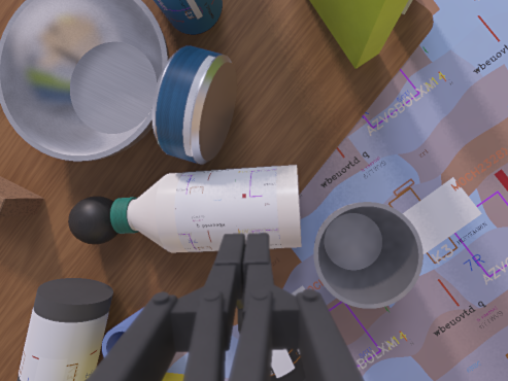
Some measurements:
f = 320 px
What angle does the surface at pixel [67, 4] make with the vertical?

23 degrees

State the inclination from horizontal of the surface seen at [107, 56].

0 degrees

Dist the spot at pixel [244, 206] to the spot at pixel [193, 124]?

2.6 inches

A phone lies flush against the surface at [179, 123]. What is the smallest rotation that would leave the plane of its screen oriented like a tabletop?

28 degrees

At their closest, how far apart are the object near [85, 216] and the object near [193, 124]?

2.9 inches

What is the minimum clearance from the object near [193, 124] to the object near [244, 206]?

0.2 inches

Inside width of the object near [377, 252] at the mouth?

2.6 inches

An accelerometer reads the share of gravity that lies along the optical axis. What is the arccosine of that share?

9 degrees

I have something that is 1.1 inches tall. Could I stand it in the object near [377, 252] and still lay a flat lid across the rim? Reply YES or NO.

YES

